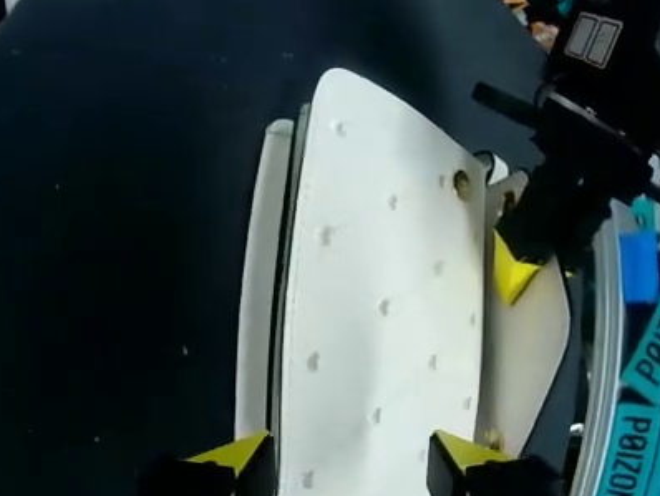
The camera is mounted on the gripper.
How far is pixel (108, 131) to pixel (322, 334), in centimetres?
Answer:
Approximately 14.0 cm.
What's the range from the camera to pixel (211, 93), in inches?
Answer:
Approximately 6.8 in.
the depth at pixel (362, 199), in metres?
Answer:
Approximately 0.143 m.
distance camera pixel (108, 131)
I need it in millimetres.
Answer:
Approximately 140 mm.
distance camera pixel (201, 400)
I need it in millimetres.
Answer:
Approximately 146 mm.
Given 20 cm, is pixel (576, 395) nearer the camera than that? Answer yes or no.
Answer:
No.
